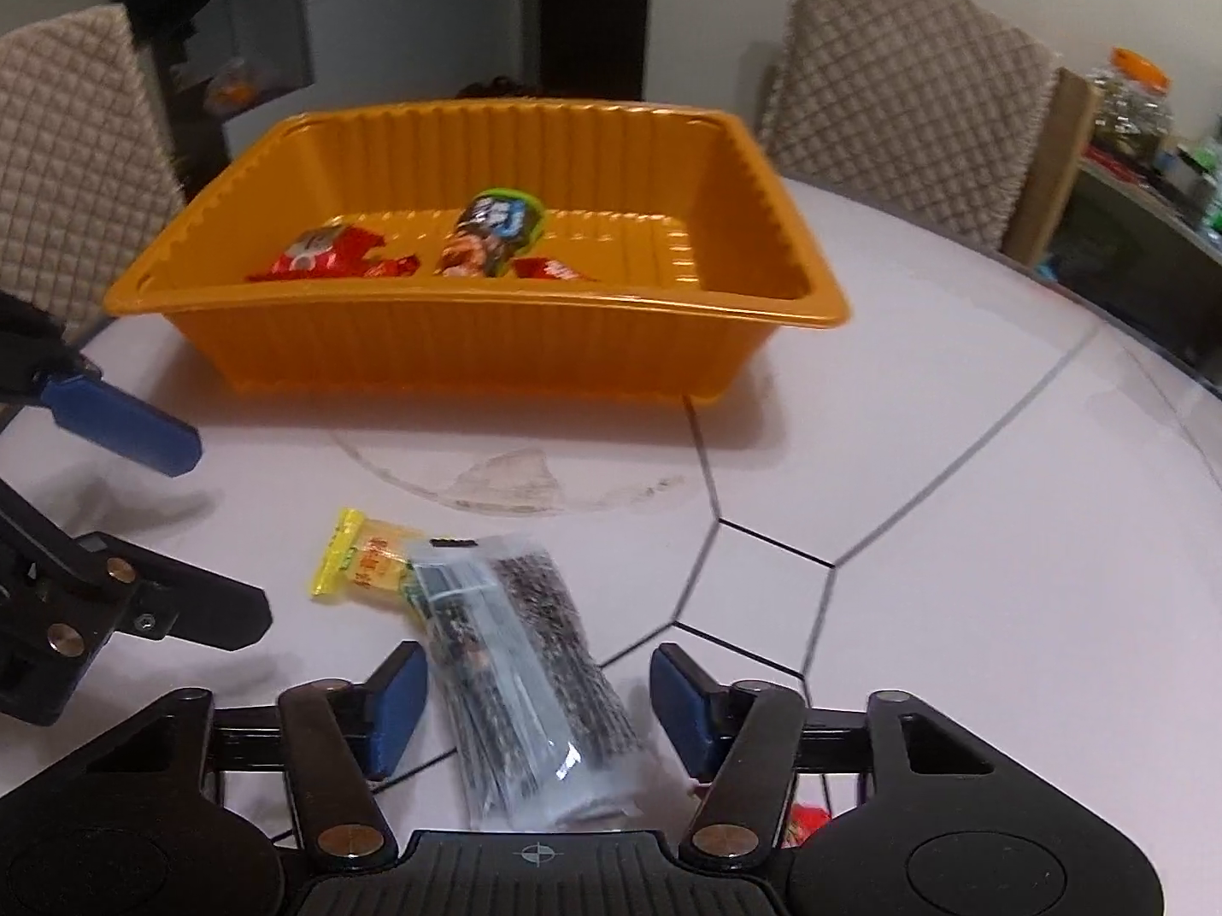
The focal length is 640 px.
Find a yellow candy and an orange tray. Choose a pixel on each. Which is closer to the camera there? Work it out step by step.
Yellow candy: at (364, 566), depth ≈ 19.2 cm
Orange tray: at (505, 349), depth ≈ 22.7 cm
Compare the depths: 19.2 < 22.7
Answer: yellow candy
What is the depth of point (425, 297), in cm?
18.9
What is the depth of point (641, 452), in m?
0.238
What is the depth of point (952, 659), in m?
0.182
